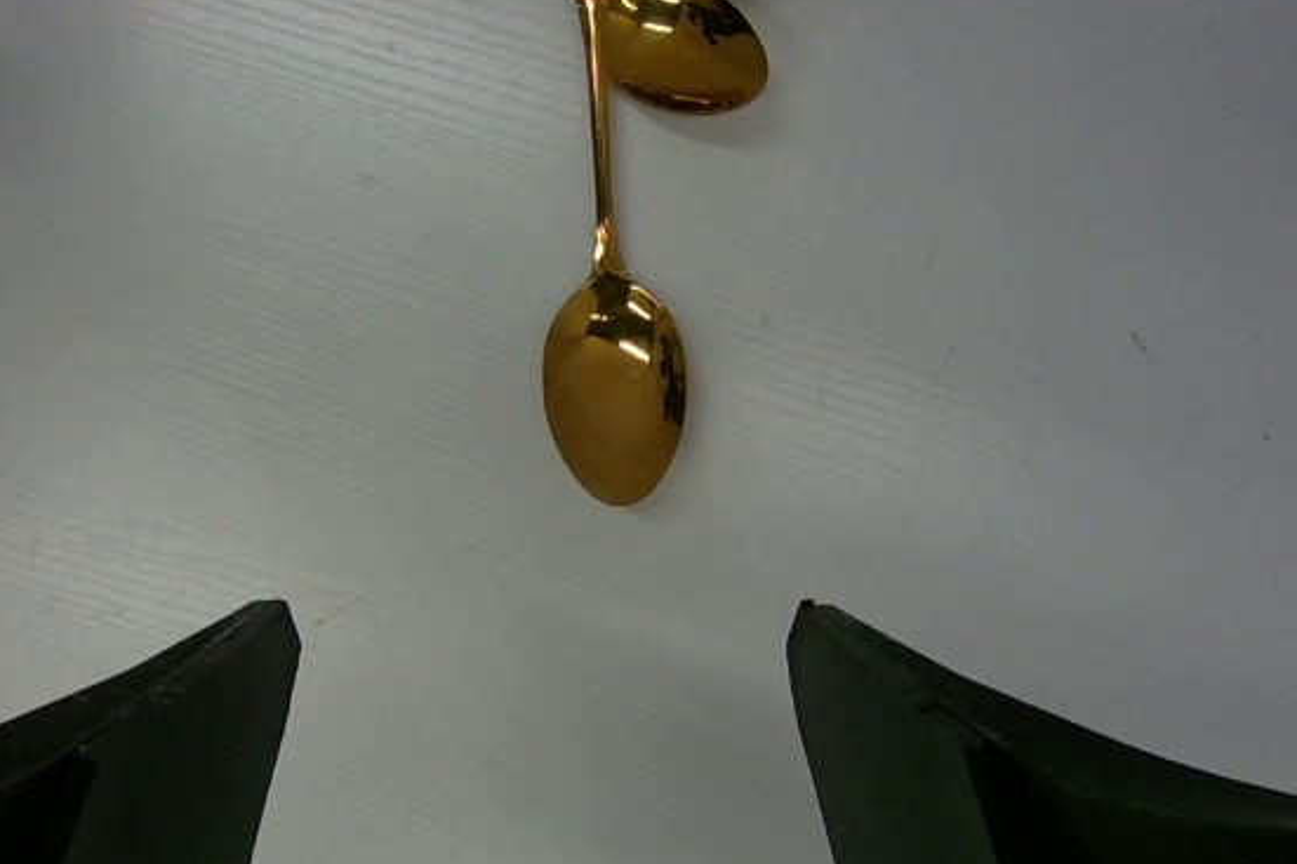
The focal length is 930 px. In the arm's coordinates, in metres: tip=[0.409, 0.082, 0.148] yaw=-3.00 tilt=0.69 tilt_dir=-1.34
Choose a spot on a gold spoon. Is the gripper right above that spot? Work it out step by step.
Gold spoon: at (615, 356)
Going straight down, the gripper lands at: (577, 482)
Error right in the picture: about 0.012 m
Error up in the picture: about 0.040 m
Picture right, in the arm's axes = (cos(yaw), sin(yaw)) = (cos(-3.00), sin(-3.00)) = (-0.990, -0.141)
Picture up, in the arm's axes = (-sin(yaw), cos(yaw)) = (0.141, -0.990)
Move = error right * picture right + error up * picture up = 0.012 * (-0.990, -0.141) + 0.040 * (0.141, -0.990) = (-0.006, -0.041) m
Target = tip + move = (0.409, 0.082) + (-0.006, -0.041) = (0.403, 0.041) m
Length of the move = sqrt((-0.006)^2 + (-0.041)^2) = 0.041 m
Lined up (within 0.02 m)? 0.041 >= 0.02, so no
